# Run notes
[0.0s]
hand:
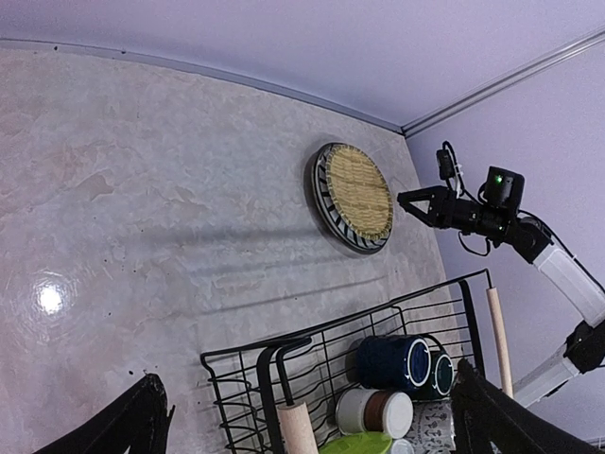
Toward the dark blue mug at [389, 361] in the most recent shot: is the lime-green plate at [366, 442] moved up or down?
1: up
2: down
1
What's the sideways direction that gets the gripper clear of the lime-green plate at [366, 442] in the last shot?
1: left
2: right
1
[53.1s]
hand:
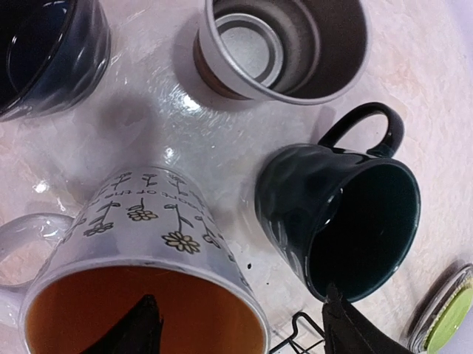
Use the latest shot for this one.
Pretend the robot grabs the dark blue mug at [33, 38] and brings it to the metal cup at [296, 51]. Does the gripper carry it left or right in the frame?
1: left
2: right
2
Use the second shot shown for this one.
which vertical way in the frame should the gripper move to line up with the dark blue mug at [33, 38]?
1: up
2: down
1
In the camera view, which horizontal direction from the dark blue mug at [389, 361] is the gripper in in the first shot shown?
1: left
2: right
1
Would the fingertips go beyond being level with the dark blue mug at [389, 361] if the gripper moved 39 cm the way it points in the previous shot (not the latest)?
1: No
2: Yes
2
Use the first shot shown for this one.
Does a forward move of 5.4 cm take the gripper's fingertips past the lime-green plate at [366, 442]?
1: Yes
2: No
2
